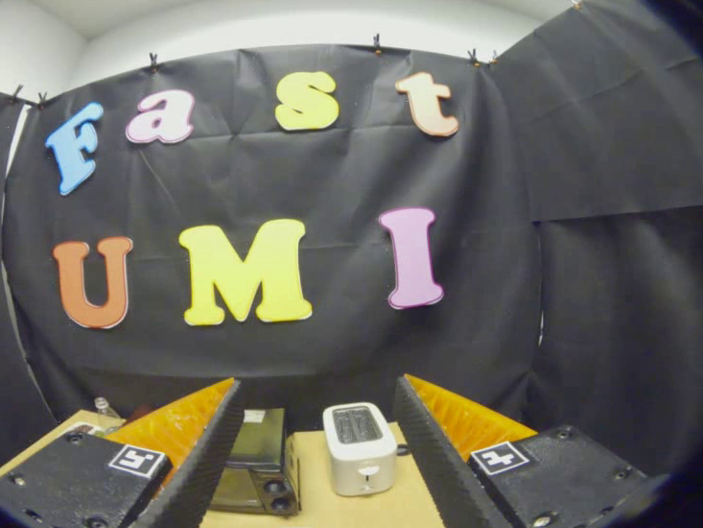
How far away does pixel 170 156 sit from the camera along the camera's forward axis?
2.406 ft

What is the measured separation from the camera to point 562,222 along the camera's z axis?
795mm

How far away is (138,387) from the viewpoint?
0.686 meters

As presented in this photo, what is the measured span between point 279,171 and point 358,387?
73.0 cm

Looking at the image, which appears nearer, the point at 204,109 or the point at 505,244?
the point at 204,109

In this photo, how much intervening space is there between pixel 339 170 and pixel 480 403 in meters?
0.974

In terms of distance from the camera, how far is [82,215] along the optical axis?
0.662 m

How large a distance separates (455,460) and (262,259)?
2.550 ft

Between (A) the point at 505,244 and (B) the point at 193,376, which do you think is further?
(A) the point at 505,244

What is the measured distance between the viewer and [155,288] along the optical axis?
0.716 m

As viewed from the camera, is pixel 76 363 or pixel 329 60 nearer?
pixel 76 363

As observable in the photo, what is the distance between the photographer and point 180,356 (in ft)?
2.372

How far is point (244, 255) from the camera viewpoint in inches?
30.93

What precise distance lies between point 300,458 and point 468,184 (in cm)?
100.0

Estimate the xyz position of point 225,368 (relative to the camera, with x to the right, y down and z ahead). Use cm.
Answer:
(-33.6, 32.7, 75.1)

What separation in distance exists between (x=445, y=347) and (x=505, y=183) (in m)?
0.638

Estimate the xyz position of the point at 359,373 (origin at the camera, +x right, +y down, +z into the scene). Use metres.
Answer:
(0.029, 0.352, 0.825)

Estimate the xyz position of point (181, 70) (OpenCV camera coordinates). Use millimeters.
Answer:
(-548, -764, 733)

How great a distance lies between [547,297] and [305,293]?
79.6 cm

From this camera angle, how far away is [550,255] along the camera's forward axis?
0.865 m

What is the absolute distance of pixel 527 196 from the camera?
941mm
